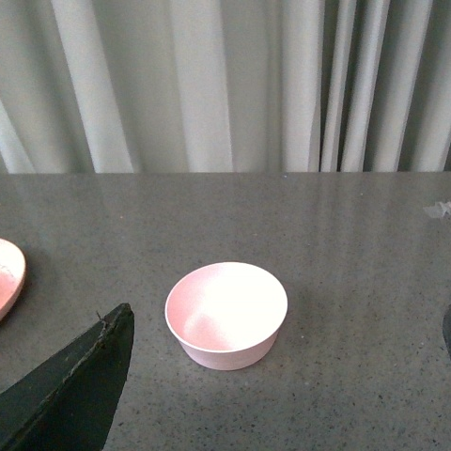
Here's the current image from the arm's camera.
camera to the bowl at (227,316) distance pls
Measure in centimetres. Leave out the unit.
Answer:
41.5
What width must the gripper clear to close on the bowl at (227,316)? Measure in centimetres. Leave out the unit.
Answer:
11.8
